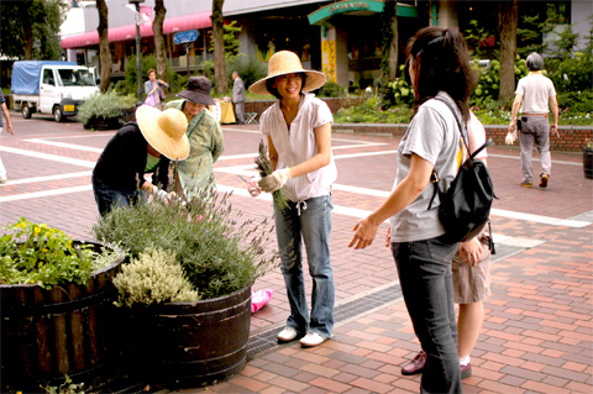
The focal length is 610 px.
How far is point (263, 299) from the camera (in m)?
4.691
